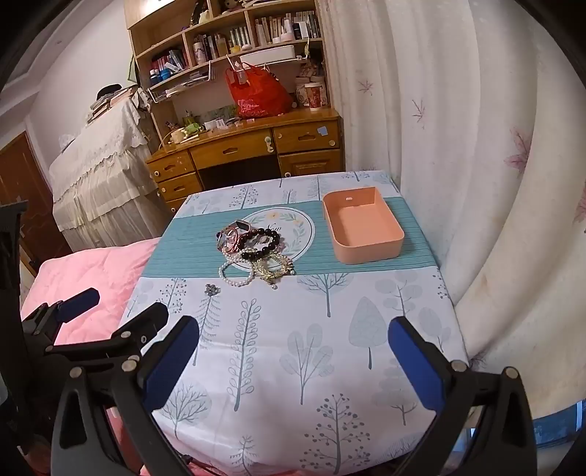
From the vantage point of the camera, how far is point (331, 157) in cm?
111.8

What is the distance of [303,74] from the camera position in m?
1.117

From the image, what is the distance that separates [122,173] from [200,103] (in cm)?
77.5

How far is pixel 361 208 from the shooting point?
0.502m

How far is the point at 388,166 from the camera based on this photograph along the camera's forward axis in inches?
25.92

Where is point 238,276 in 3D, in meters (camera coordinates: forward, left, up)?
(0.423, 0.107, -0.048)

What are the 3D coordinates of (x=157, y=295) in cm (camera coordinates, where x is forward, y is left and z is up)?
(41.9, 29.9, -9.5)

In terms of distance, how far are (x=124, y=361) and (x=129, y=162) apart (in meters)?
1.581

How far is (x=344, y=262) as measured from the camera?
401mm

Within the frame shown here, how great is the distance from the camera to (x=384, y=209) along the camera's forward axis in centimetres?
44.4

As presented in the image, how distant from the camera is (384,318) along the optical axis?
1.029ft

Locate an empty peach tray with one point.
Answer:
(363, 229)

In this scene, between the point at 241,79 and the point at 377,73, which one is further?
the point at 241,79

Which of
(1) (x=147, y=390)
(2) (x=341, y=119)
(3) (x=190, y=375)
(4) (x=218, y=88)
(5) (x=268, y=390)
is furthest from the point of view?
(4) (x=218, y=88)

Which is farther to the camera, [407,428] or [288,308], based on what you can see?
[288,308]

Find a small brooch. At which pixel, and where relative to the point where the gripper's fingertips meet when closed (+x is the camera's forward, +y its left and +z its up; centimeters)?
[211, 290], offset (27.7, 15.9, -3.7)

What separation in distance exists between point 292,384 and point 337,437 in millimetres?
100

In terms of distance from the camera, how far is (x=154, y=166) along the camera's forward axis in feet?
3.744

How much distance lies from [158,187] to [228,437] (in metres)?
1.490
